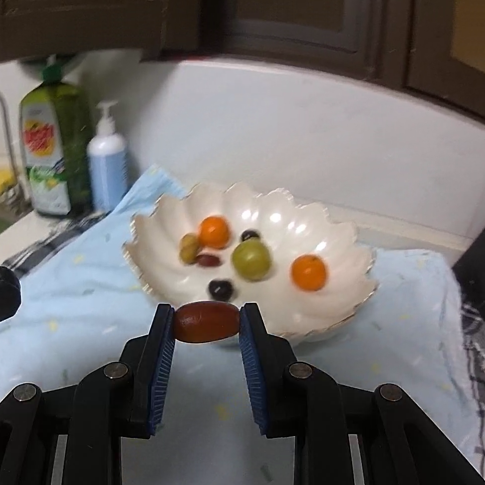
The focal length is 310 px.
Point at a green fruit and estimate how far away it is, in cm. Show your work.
Pixel: (251, 258)
Opposite edges: (239, 244), (265, 276)
Apparent size = √((265 - 239)² + (276 - 244)²) = 41 px
Actual size ≈ 4.9 cm
Distance = focal length × actual size / apparent size = 310 × 4.9 / 41 = 37.0 cm
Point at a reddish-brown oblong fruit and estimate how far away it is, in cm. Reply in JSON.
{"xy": [203, 321], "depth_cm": 11.7}
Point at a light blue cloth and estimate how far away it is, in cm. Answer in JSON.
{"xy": [209, 474], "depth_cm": 17.8}
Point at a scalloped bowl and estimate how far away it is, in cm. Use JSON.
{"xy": [292, 231], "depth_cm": 43.0}
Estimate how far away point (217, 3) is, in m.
0.470
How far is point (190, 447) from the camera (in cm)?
19.8
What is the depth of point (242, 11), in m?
0.469
